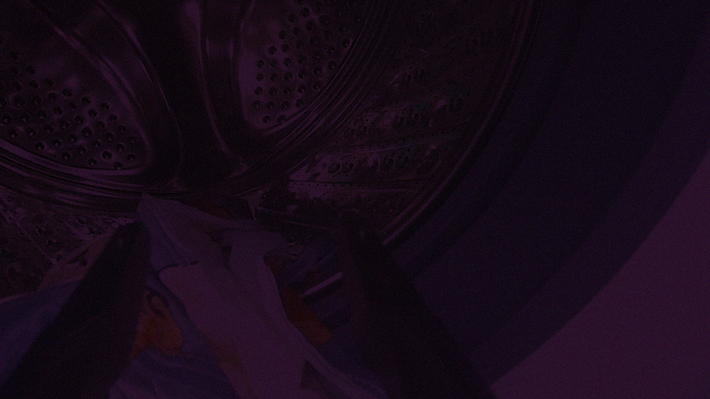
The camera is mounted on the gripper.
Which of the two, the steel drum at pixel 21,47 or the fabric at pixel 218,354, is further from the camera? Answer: The steel drum.
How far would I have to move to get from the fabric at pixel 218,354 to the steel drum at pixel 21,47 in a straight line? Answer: 14.0 in.
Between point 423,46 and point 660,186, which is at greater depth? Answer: Point 423,46.
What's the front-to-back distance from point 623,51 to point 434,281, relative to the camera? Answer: 2.3 in.
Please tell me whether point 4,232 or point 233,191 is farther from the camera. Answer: Point 233,191.
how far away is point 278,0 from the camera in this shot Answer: 17.4 in.
